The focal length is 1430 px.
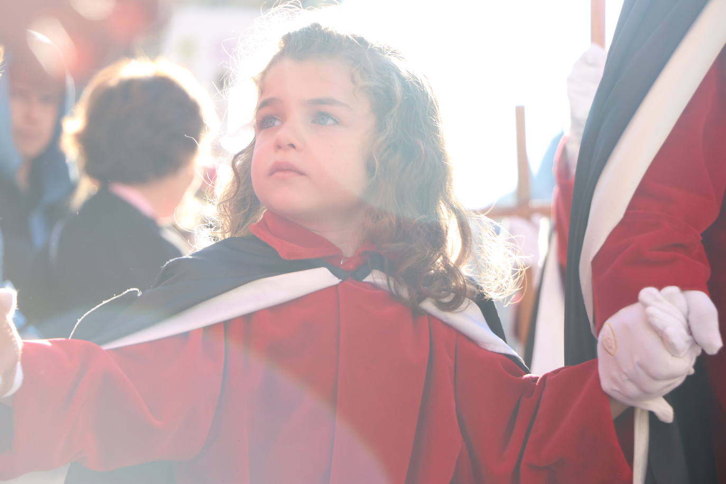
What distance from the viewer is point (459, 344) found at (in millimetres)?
3207

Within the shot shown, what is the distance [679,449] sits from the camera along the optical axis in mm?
2777

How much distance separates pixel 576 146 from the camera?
510 centimetres

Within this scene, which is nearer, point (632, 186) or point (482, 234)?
point (632, 186)

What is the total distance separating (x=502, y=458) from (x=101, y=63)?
14903 mm

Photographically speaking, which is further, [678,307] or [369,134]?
[369,134]

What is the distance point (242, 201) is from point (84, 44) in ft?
43.5

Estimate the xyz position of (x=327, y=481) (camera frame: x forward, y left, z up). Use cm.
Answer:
(286, 7, -48)

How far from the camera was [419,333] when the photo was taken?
3.14 meters

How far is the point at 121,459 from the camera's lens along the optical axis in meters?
2.61

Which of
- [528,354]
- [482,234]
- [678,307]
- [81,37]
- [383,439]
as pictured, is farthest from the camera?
[81,37]

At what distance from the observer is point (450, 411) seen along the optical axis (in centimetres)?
300

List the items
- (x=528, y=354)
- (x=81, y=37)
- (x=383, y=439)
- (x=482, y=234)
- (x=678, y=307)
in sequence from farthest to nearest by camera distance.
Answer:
(x=81, y=37) → (x=528, y=354) → (x=482, y=234) → (x=383, y=439) → (x=678, y=307)

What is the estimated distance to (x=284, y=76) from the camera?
3338 millimetres

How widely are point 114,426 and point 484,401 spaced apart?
86 centimetres

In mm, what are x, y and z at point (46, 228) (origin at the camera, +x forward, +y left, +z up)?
(6703, 1486, 63)

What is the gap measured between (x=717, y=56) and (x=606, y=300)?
58cm

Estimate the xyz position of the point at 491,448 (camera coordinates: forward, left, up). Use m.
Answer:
(2.99, -0.27, -0.43)

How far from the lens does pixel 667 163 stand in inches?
110

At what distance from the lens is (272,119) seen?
3.39m

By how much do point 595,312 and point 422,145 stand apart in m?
0.91

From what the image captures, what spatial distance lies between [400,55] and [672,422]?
1.35 meters

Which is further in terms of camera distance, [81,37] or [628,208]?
[81,37]
